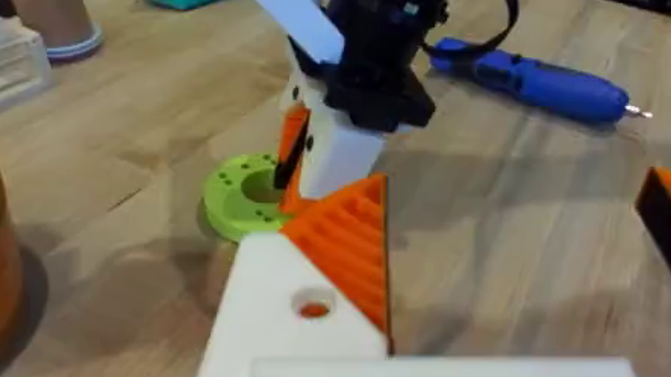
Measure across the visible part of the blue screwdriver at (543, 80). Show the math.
True size: about 4.2 cm
Edges: (537, 104), (548, 63)
Size in pixels = sqrt((548 - 537)^2 + (104 - 63)^2) = 42 px
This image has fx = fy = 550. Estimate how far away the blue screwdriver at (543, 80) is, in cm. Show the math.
Distance = focal length * true size / size in pixels = 550 * 4.2 / 42 = 55.0 cm
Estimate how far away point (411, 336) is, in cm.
33.6
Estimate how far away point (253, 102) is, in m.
0.519
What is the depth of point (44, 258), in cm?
35.0
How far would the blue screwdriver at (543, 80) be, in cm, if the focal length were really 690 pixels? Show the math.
Distance = focal length * true size / size in pixels = 690 * 4.2 / 42 = 69.0 cm
